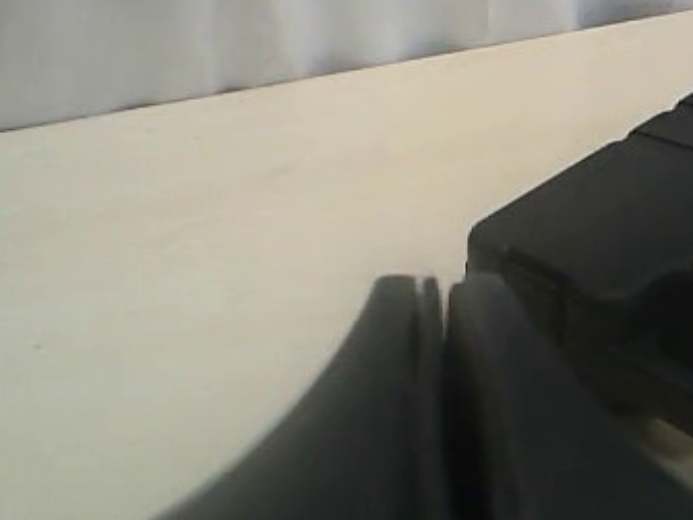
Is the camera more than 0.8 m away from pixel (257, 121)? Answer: no
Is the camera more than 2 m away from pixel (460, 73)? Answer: no
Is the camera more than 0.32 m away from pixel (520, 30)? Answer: yes
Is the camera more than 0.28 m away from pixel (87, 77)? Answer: yes
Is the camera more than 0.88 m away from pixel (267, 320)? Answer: no
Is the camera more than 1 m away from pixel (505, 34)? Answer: no
